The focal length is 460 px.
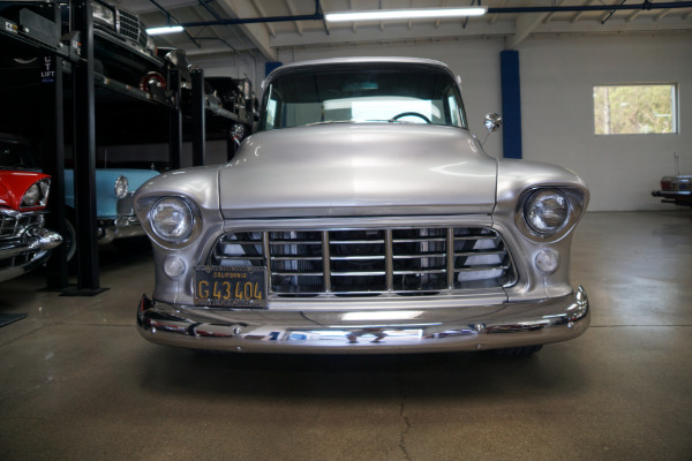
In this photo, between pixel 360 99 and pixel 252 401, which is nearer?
pixel 252 401

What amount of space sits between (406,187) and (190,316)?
0.89m

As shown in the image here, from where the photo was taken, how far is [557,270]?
1.72 metres

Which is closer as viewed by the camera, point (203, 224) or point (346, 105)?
point (203, 224)

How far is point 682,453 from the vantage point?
1402 millimetres

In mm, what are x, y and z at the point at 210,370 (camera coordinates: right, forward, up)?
(-606, 2066, -627)

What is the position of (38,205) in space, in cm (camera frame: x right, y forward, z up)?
(-208, 313, 17)

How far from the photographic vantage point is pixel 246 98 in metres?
7.73

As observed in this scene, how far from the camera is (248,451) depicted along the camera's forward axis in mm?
1453

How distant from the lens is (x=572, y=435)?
1517mm

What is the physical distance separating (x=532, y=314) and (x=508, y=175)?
0.51 metres

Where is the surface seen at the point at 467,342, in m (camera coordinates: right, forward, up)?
(0.40, 1.53, -0.37)

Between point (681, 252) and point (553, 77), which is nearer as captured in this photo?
point (681, 252)

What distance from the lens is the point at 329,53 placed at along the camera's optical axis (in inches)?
499

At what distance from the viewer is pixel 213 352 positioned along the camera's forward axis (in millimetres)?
2010

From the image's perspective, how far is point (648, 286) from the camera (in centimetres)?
363

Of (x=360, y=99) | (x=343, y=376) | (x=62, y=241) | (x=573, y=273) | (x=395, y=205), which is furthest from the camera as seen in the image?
(x=573, y=273)

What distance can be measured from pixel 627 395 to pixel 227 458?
1.50 meters

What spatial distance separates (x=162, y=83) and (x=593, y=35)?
11.4 metres

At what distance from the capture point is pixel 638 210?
12273mm

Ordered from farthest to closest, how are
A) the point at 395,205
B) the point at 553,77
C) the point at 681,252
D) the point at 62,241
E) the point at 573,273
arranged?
the point at 553,77 > the point at 681,252 > the point at 573,273 > the point at 62,241 > the point at 395,205

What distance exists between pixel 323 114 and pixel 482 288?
4.92ft

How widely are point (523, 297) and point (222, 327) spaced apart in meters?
1.06
